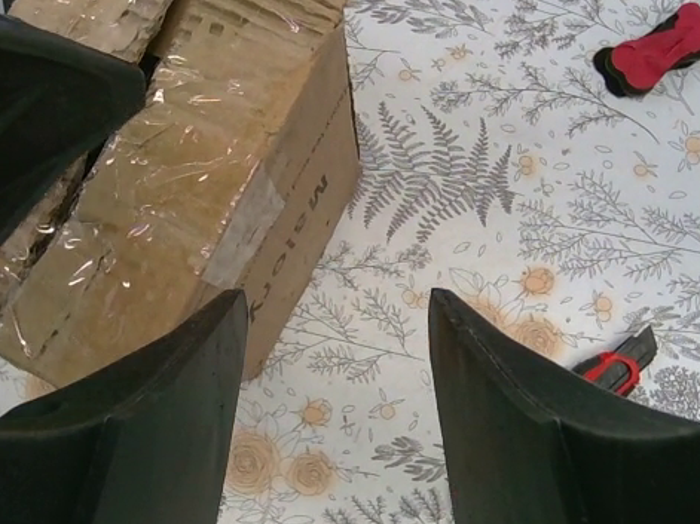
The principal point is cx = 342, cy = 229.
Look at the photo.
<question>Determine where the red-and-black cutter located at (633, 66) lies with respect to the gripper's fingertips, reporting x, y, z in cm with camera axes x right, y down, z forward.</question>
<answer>[20.0, -13.0, 24.6]</answer>
